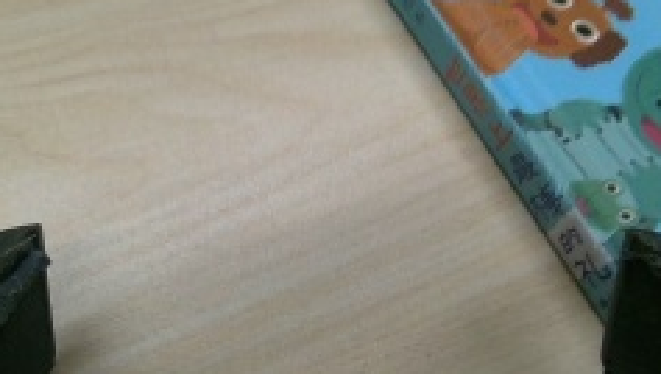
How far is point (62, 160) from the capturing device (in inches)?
4.67

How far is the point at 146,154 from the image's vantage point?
12.2 centimetres

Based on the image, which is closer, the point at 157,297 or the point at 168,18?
the point at 157,297

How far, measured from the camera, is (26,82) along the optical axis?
0.126 meters

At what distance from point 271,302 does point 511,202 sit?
0.182ft

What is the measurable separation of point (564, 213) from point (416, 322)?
3.3 centimetres

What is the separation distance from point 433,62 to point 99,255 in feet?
0.284

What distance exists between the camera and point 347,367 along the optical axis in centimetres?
10.8

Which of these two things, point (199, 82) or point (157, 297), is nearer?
point (157, 297)

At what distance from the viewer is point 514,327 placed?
11.7 centimetres

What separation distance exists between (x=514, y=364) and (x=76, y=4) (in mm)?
123

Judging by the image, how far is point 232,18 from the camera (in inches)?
5.67

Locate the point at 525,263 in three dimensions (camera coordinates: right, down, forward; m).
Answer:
(0.039, 0.015, 0.124)

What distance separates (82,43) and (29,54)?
0.012m

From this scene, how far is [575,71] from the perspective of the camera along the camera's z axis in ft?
0.431

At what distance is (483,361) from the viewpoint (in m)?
0.113

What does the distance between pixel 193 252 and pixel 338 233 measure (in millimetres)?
29

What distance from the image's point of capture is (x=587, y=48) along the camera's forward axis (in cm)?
13.7

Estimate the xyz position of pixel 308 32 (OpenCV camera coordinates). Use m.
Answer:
(-0.006, -0.036, 0.145)

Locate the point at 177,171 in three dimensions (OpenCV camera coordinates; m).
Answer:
(-0.031, -0.003, 0.122)
